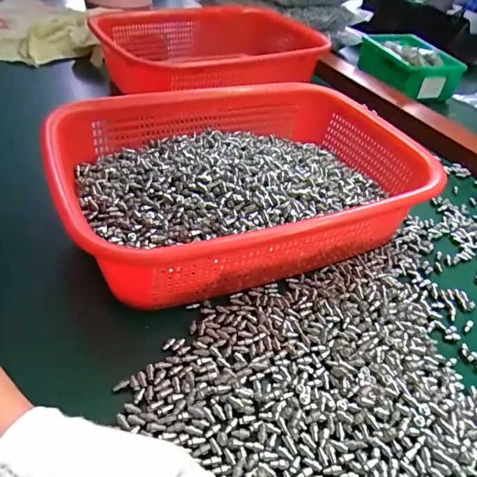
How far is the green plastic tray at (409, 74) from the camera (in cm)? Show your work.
Endpoints: (361, 38), (455, 90)
Physical size ≈ 16.5 cm
Apparent size = sqrt((455 - 361)^2 + (90 - 38)^2) = 107 px
Focal length ≈ 420 px
Distance = focal length * physical size / apparent size = 420 * 16.5 / 107 = 64.8 cm
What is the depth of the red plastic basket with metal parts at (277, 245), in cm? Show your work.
Endpoints: (62, 225), (440, 161)
Physical size ≈ 31.8 cm
Apparent size = sqrt((440 - 62)^2 + (225 - 161)^2) = 383 px
Distance = focal length * physical size / apparent size = 420 * 31.8 / 383 = 34.9 cm
